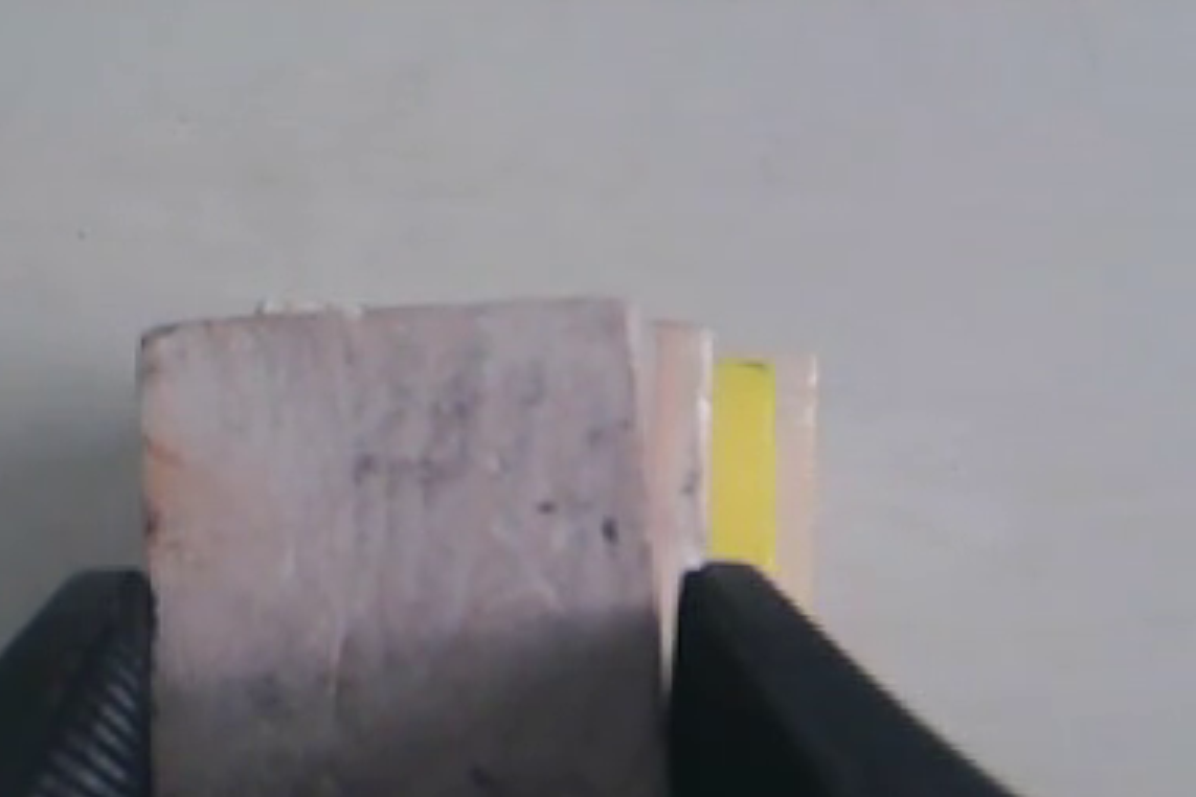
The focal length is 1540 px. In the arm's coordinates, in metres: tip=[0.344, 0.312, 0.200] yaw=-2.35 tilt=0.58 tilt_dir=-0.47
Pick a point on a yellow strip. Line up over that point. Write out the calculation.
Yellow strip: at (745, 384)
Spot straight below the gripper: (413, 685)
Error right in the image ~ 0.031 m
Error up in the image ~ 0.033 m
Image right, in the arm's axes = (cos(yaw), sin(yaw)) = (cos(-2.35), sin(-2.35)) = (-0.703, -0.711)
Image up, in the arm's axes = (-sin(yaw), cos(yaw)) = (0.711, -0.703)
Move = error right * image right + error up * image up = 0.031 * (-0.703, -0.711) + 0.033 * (0.711, -0.703) = (0.002, -0.045) m
Target = tip + move = (0.344, 0.312) + (0.002, -0.045) = (0.346, 0.267) m
Distance to move = sqrt(0.002**2 + (-0.045)**2) = 0.045 m
Lined up already (within 0.02 m)? 0.045 >= 0.02, so no
